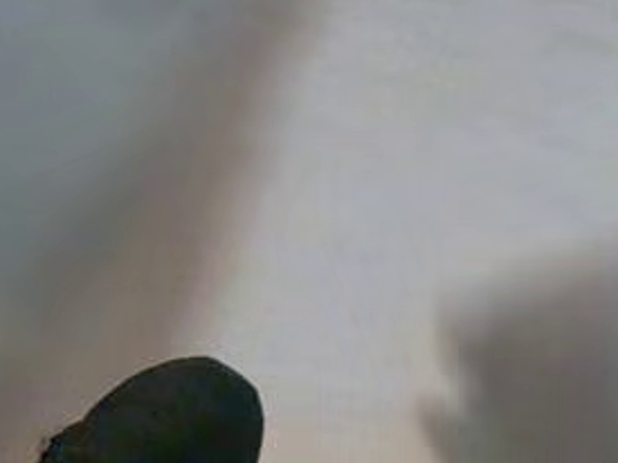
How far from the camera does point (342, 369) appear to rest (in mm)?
428

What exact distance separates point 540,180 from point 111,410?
51.8 centimetres

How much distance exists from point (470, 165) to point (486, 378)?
8.53 inches

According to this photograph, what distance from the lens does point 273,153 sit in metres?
0.616

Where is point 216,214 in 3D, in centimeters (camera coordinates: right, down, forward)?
(-4.9, -0.8, 52.8)

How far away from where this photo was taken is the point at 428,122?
65.6 centimetres

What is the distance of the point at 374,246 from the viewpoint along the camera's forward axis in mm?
518

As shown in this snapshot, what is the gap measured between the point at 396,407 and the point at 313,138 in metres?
0.272

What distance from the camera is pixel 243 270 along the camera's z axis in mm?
501

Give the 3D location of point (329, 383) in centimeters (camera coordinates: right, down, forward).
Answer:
(1.0, 7.0, 42.1)

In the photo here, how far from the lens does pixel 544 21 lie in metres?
0.825

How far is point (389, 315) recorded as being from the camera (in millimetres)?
462

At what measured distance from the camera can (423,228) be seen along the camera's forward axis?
53.3 cm

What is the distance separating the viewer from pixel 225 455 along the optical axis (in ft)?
0.306

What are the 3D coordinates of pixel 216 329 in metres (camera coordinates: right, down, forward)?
(-0.043, 0.048, 0.457)
